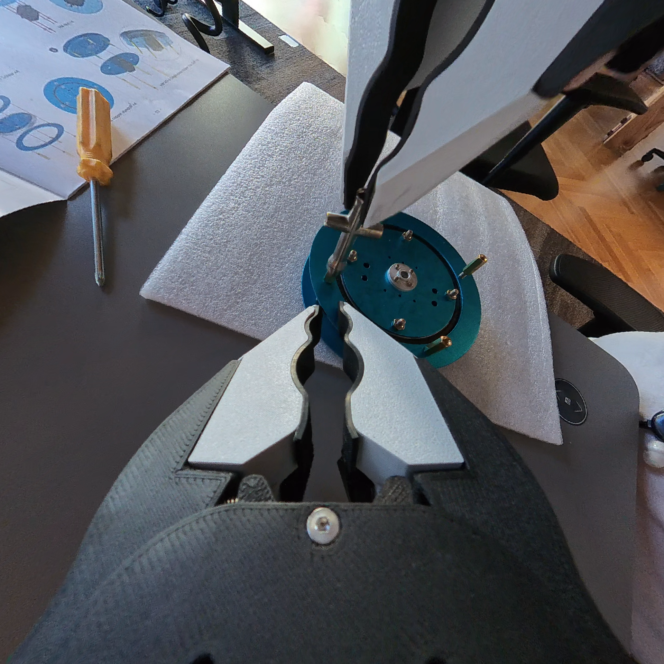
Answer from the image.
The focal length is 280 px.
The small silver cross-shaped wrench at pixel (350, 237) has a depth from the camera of 12.9 cm.
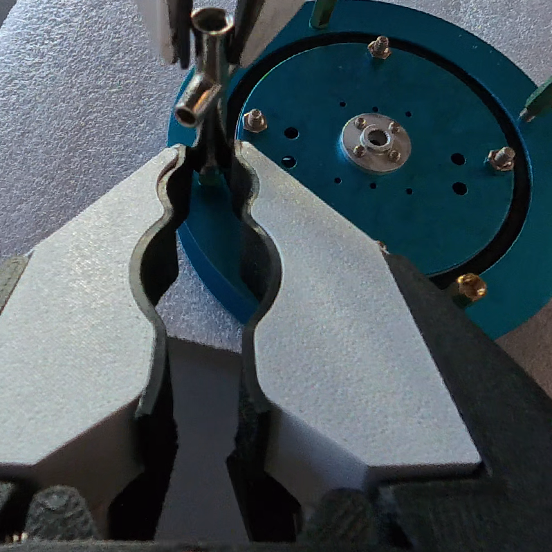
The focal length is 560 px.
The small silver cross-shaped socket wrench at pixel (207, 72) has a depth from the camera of 11.3 cm.
